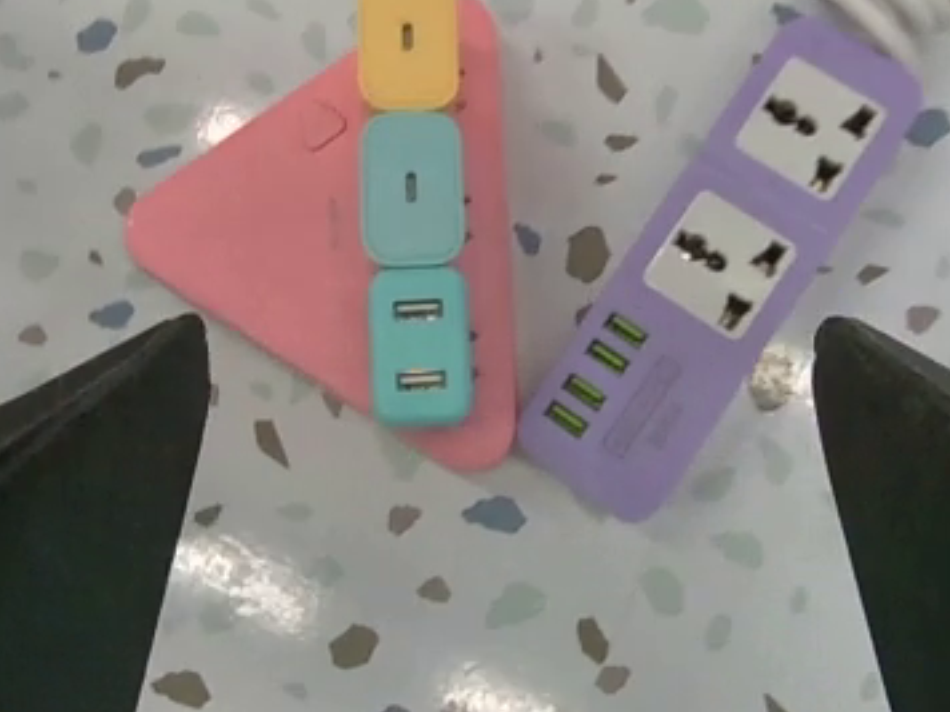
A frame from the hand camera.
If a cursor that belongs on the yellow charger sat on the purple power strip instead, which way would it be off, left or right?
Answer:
right
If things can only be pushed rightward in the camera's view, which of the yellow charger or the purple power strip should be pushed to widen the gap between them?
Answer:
the purple power strip
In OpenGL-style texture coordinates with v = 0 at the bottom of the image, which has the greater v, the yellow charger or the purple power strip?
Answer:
the yellow charger
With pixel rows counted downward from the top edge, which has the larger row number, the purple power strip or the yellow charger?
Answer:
the purple power strip
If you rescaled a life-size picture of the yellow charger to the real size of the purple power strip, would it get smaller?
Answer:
no
